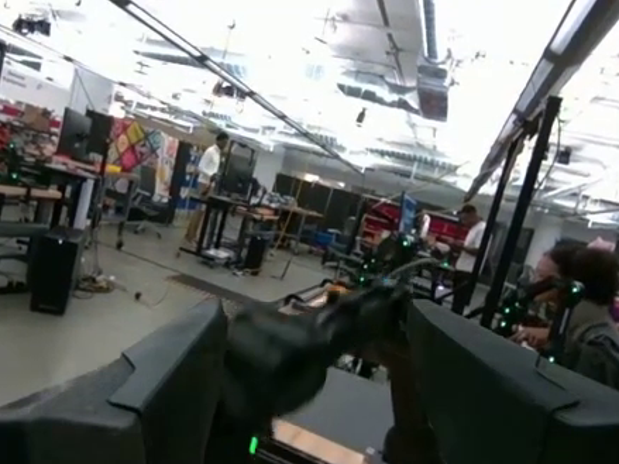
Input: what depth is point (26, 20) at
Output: Approximately 498 centimetres.
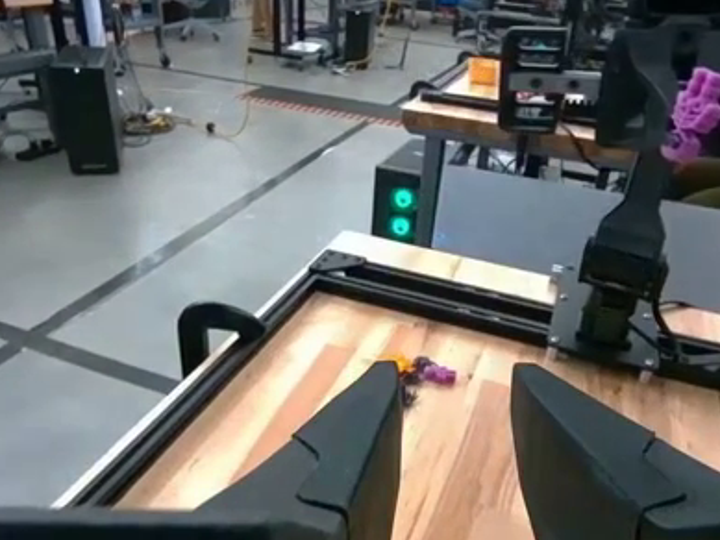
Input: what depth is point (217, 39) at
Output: Approximately 658 centimetres.
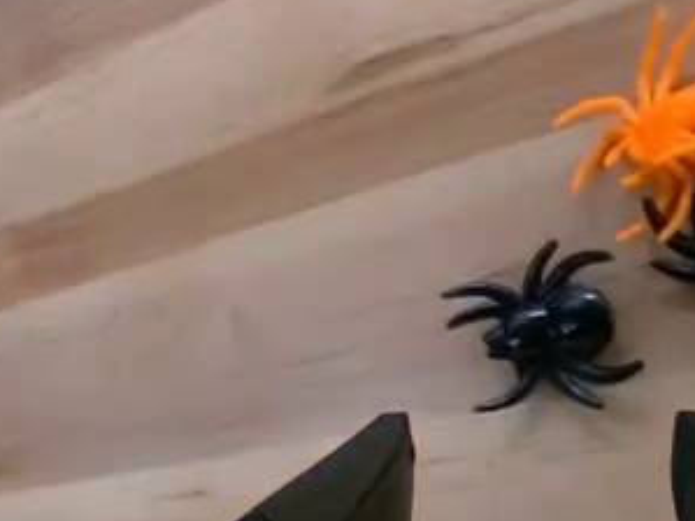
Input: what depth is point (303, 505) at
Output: Approximately 7 centimetres.
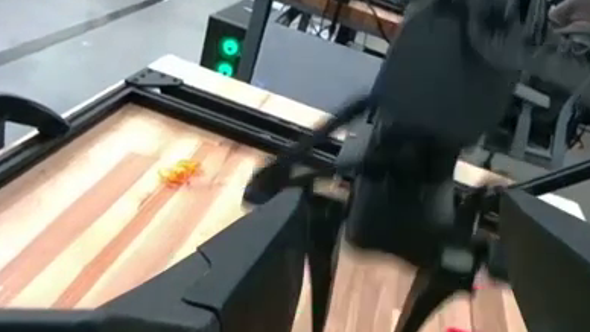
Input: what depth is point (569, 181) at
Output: Approximately 61 centimetres.
